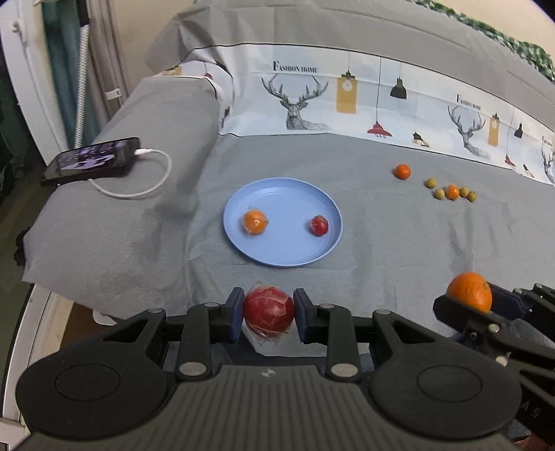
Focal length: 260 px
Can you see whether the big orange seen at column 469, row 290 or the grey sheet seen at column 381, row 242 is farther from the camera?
grey sheet
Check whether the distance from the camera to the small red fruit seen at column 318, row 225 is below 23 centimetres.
No
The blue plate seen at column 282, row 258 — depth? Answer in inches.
15.7
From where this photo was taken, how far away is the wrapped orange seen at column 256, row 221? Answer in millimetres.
404
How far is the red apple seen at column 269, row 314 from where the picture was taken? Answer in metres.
0.123
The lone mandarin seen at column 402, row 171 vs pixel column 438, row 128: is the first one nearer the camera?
Yes
